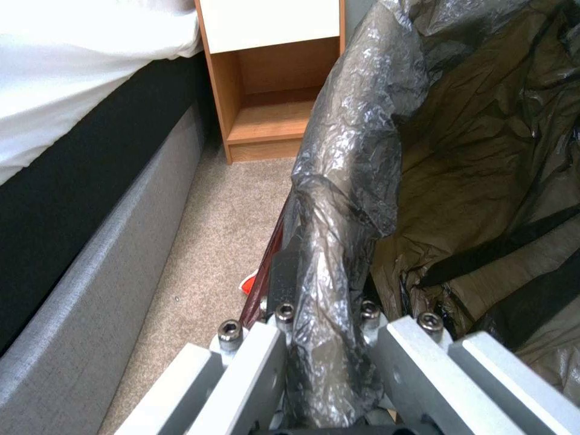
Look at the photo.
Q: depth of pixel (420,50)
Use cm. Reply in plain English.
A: Pixel (420,50) sits about 14.8 cm away.
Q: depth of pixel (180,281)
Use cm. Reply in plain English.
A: Pixel (180,281) sits about 68.6 cm away.
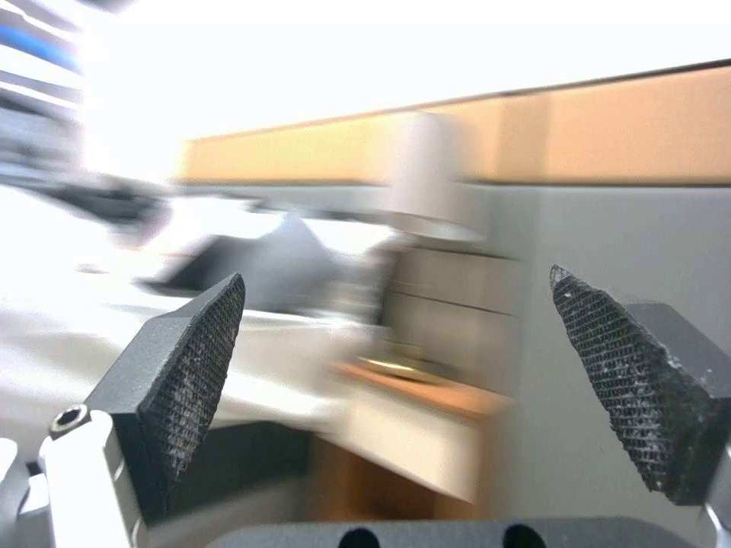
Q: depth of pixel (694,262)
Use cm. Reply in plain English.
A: Pixel (694,262) sits about 84.8 cm away.
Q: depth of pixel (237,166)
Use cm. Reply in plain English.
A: Pixel (237,166) sits about 190.8 cm away.
